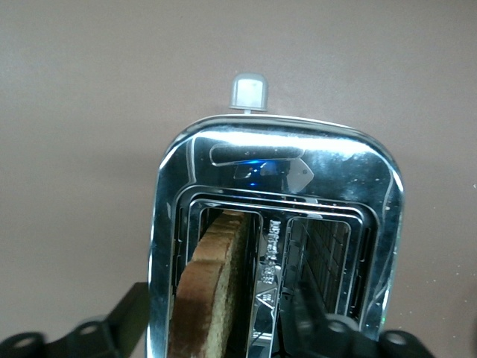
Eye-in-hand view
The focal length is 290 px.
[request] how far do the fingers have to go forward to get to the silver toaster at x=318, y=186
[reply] 0.005 m in the pointing direction.
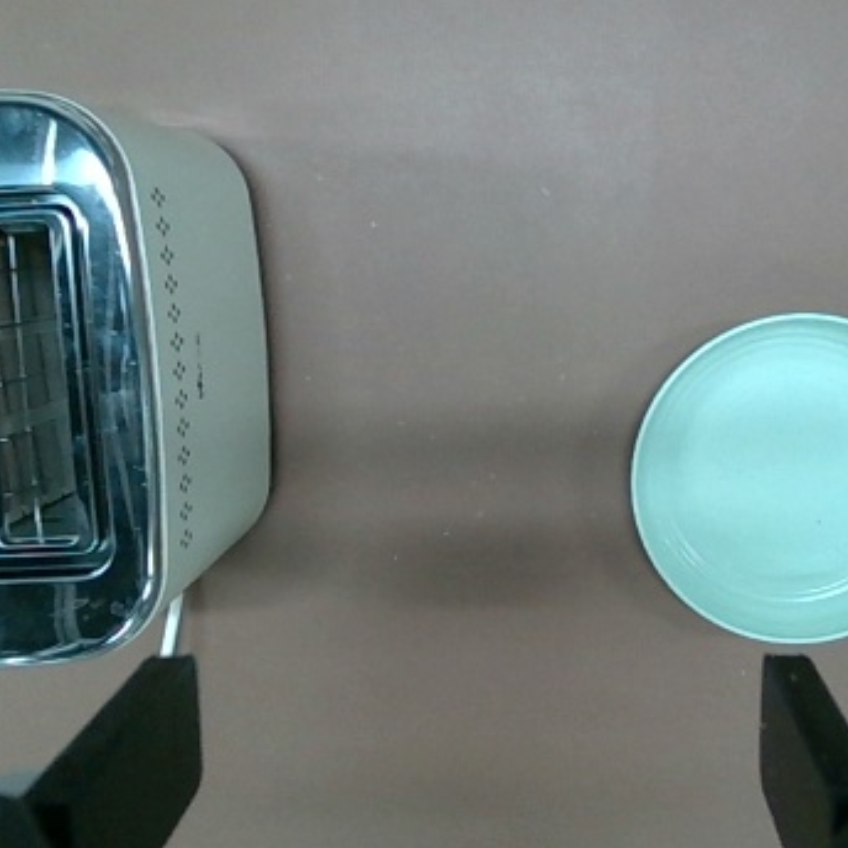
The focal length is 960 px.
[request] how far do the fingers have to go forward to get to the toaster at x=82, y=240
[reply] 0.242 m in the pointing direction.
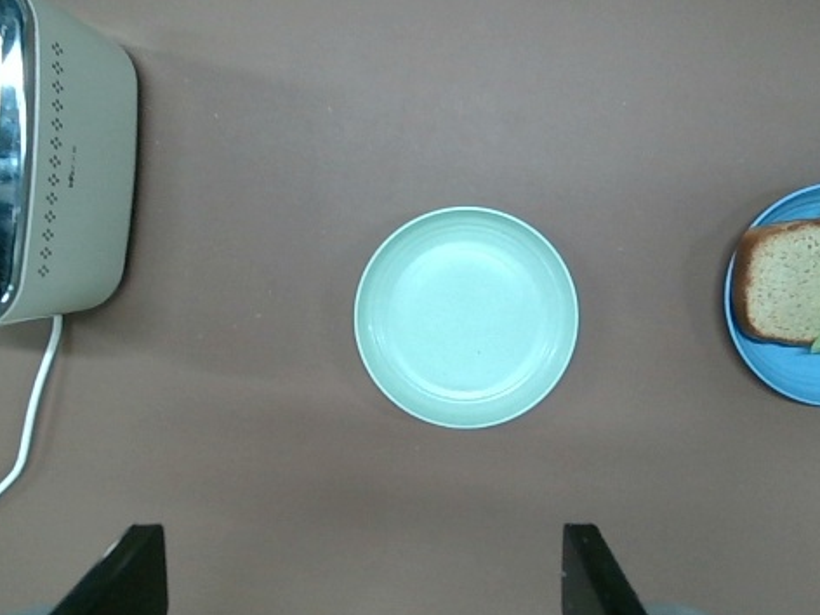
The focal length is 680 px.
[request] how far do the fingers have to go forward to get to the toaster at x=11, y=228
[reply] 0.294 m in the pointing direction.
